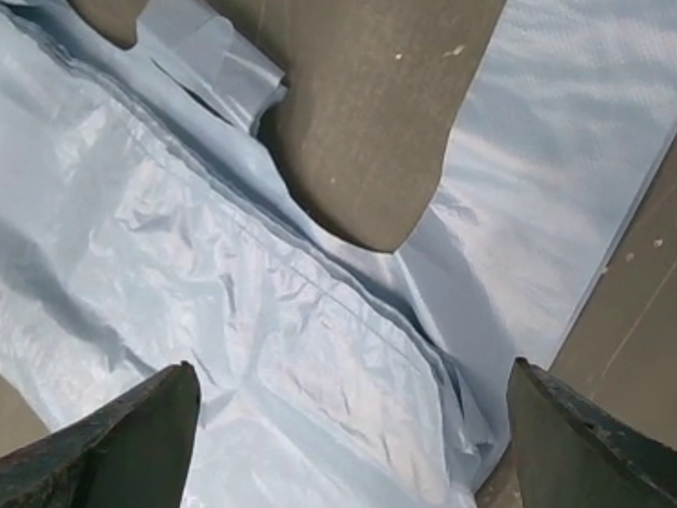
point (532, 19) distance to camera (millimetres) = 199
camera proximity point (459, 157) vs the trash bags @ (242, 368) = point (459, 157)
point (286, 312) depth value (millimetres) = 269
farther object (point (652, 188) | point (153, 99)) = point (153, 99)
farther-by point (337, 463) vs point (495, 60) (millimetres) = 63
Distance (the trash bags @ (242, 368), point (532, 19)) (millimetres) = 172
